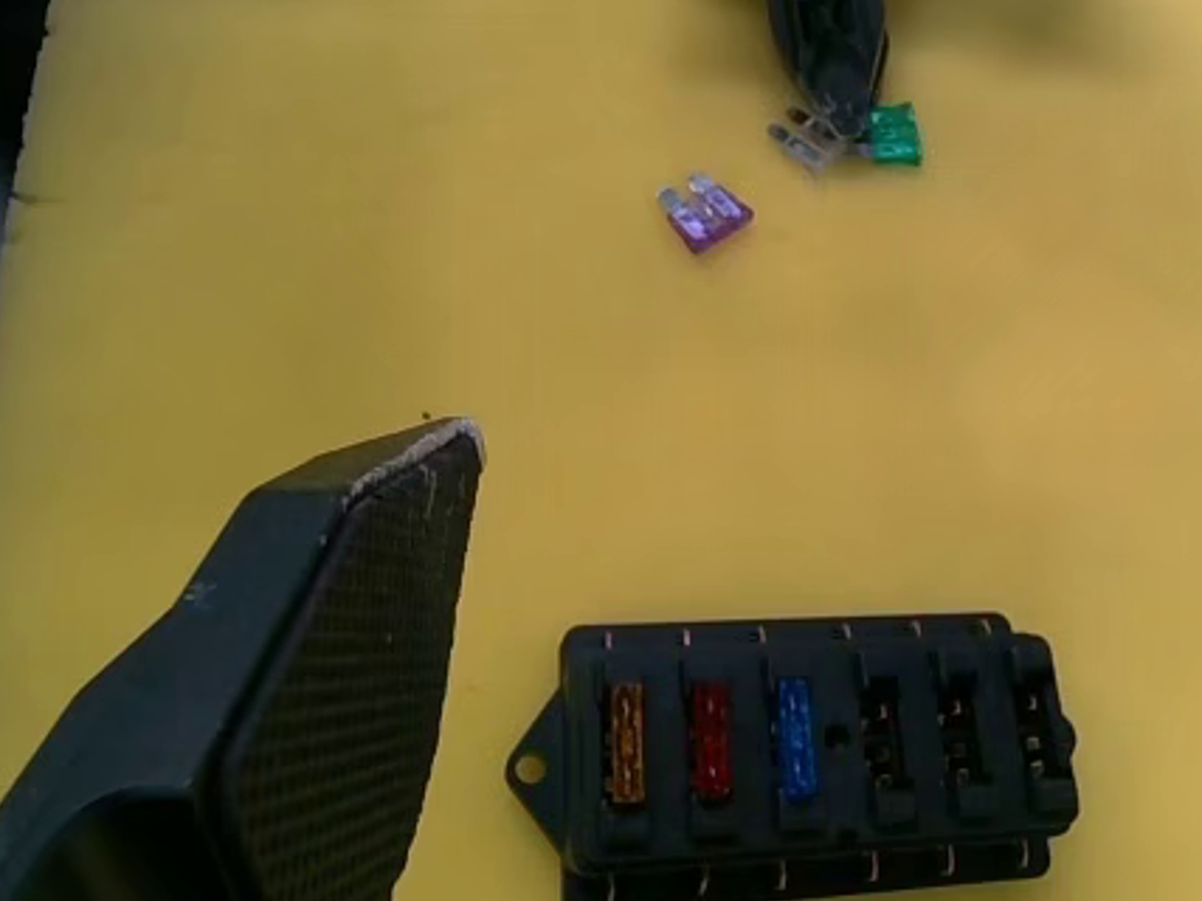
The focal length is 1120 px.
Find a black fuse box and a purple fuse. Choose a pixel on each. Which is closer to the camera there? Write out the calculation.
Black fuse box: at (814, 770), depth: about 19.3 cm
Purple fuse: at (705, 209), depth: about 27.5 cm
Compare the depths: 19.3 < 27.5
Answer: black fuse box
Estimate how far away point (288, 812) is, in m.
0.06
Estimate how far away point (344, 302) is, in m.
0.24
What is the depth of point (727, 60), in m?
0.30
